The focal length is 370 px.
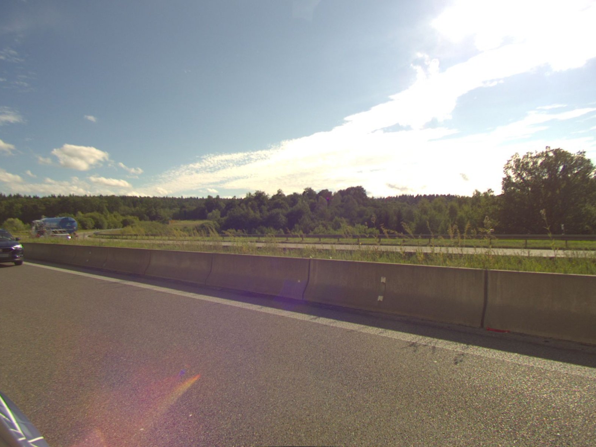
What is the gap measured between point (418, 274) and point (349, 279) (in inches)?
54.2

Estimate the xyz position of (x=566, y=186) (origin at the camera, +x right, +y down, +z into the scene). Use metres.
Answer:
(42.96, -5.77, 59.30)

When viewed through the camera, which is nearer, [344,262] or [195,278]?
[344,262]

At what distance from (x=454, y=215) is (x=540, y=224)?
575 inches

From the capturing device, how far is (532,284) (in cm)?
516

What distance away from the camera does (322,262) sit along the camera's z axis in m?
7.61

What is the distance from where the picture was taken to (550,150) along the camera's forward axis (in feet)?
180

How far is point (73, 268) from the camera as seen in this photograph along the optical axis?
15.8 meters

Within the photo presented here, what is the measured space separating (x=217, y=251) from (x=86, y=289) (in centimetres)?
363

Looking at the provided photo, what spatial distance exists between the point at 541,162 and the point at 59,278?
63.6 metres

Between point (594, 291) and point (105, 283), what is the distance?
35.8ft

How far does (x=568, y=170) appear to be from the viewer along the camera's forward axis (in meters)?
53.0

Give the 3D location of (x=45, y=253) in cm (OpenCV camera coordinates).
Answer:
(-1364, 160, 2014)

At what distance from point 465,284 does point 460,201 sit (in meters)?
78.6

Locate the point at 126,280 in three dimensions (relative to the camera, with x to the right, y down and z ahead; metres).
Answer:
(-5.24, 1.68, 11.36)

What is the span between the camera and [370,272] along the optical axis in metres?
6.88

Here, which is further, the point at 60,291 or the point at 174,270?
the point at 174,270

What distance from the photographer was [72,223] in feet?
172

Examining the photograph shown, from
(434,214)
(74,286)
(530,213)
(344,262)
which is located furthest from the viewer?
(434,214)

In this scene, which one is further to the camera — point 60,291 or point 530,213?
point 530,213

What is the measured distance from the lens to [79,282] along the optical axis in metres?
11.2

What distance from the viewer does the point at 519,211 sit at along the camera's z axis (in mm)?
54124

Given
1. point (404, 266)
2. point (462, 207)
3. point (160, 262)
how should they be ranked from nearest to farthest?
point (404, 266), point (160, 262), point (462, 207)
